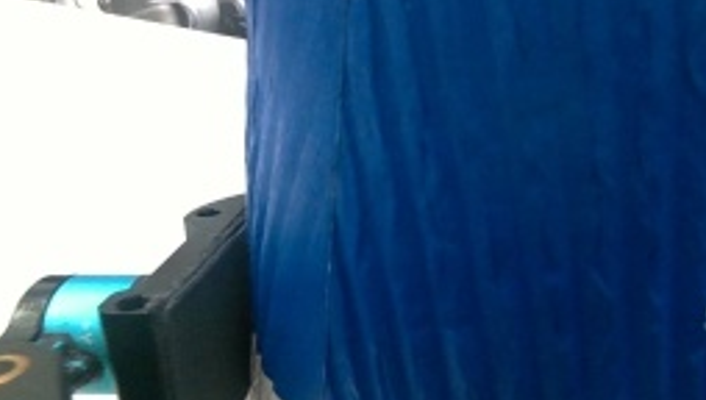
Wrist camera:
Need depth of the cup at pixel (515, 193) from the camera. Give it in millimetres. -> The depth is 49 millimetres.
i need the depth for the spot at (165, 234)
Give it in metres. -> Somewhere near 0.286 metres.
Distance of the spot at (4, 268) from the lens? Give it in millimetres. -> Roughly 261 millimetres.
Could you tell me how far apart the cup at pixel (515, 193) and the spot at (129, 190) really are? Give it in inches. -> My estimate is 11.5 inches.
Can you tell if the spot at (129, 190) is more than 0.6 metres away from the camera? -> No
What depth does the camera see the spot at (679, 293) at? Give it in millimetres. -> Roughly 50 millimetres.
